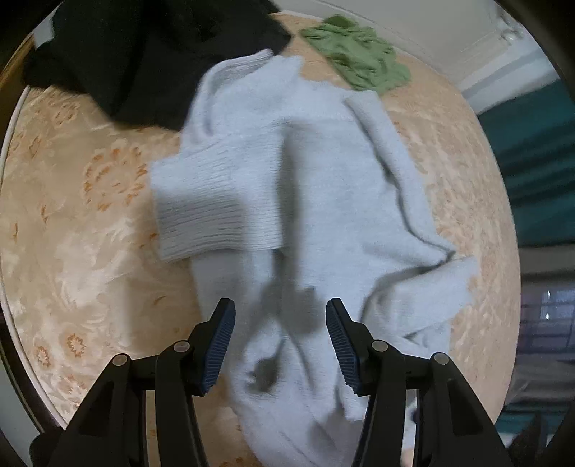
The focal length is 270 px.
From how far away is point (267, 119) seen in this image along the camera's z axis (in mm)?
293

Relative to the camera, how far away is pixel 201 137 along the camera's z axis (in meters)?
0.189

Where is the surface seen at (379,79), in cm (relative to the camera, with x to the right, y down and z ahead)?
(14.1, -26.5, 29.8)

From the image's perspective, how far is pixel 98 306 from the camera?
0.162 m

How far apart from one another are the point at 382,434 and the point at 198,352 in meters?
0.059

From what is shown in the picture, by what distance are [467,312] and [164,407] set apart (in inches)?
15.18

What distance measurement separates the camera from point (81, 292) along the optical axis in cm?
15.9

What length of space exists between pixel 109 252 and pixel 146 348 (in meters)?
0.084

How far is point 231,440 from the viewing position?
180 mm

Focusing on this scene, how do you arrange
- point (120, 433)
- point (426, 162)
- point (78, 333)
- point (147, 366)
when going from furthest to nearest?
point (426, 162)
point (78, 333)
point (147, 366)
point (120, 433)

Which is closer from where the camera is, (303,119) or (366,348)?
(366,348)

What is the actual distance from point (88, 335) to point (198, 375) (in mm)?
170

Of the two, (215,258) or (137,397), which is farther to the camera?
(215,258)

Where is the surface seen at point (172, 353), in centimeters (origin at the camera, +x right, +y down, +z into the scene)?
(-3.7, 3.1, 7.0)

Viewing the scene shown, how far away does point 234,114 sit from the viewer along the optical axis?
0.658 feet

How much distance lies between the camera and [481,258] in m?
0.324

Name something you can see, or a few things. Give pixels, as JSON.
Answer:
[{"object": "black garment", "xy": [144, 61]}, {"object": "ribbed cuff", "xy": [216, 212]}, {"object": "round table", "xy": [72, 223]}, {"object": "green cloth", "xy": [359, 54]}]

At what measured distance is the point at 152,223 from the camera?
7.23 inches
